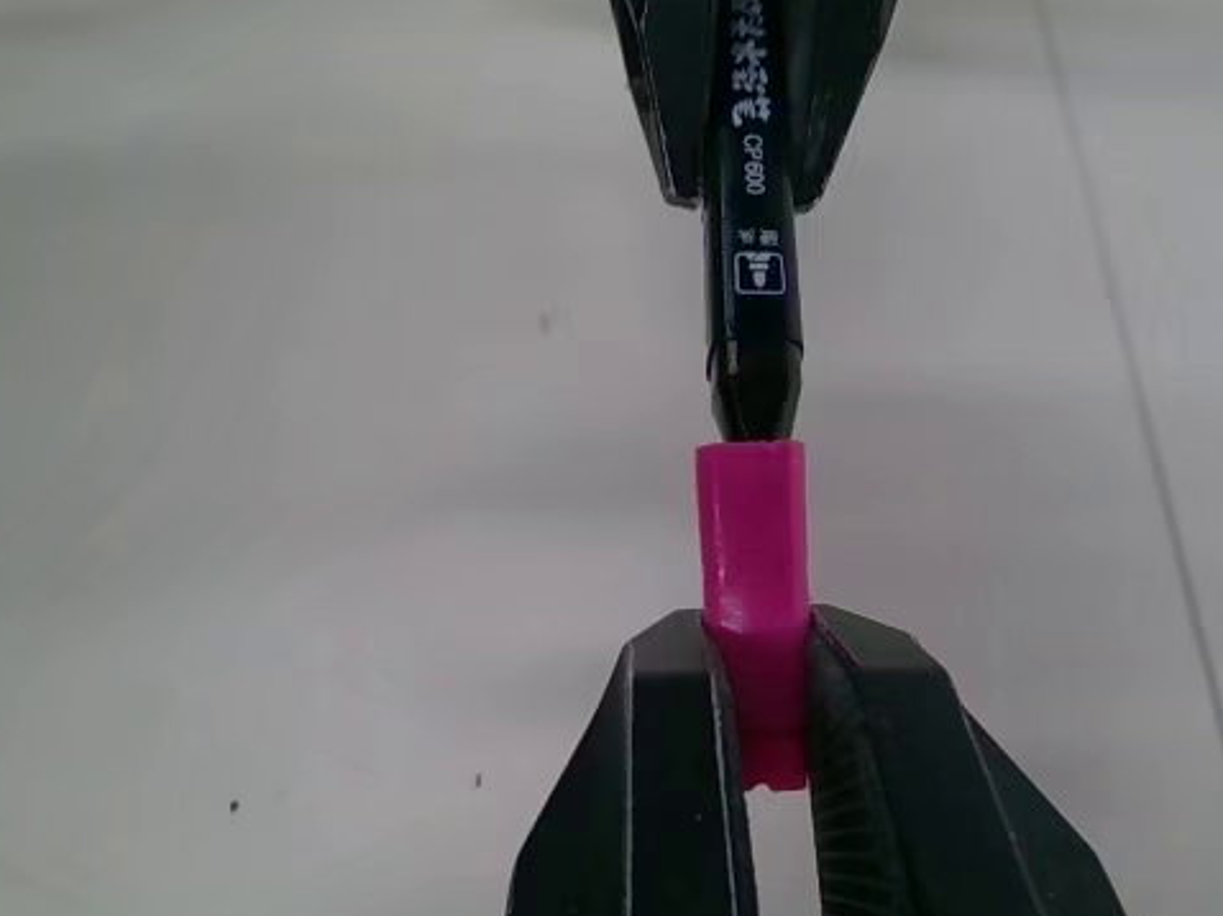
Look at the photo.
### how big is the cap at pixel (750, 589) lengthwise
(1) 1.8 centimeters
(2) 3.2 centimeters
2

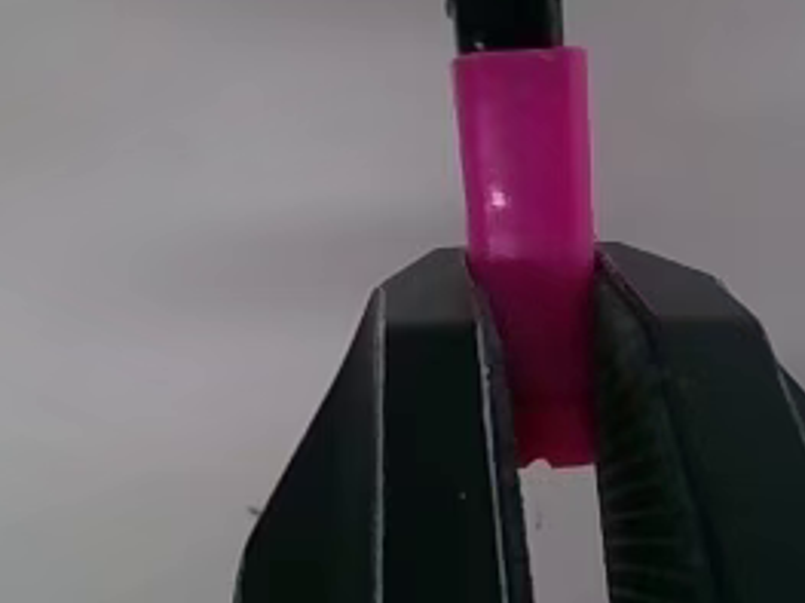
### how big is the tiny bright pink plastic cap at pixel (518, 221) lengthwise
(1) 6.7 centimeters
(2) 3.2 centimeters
2

